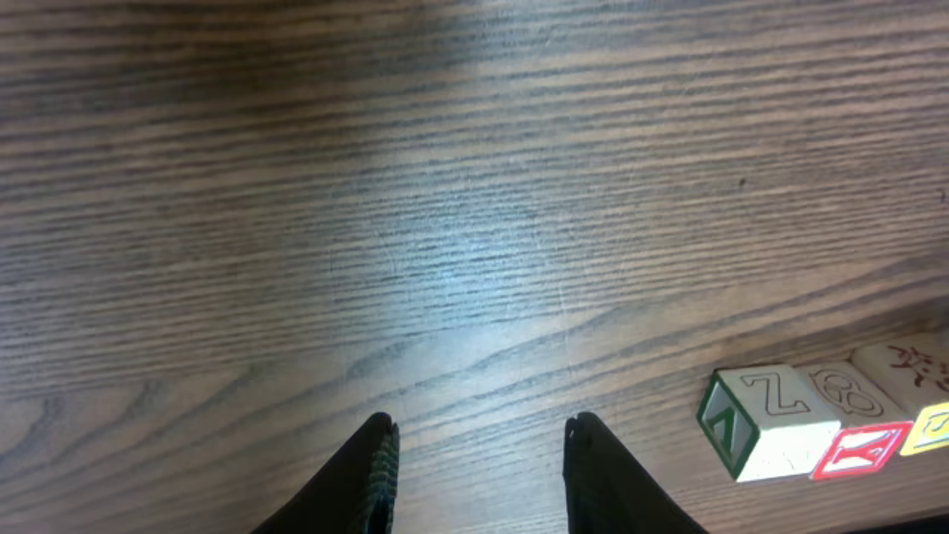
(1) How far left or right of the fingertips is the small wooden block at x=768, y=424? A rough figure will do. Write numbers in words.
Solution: One hundred one millimetres right
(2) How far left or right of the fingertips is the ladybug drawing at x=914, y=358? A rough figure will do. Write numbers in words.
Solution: One hundred sixty-nine millimetres right
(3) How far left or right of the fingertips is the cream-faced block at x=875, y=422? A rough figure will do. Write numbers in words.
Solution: One hundred forty-one millimetres right
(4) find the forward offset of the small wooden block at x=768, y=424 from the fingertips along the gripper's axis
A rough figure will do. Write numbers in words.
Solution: Fifty-three millimetres
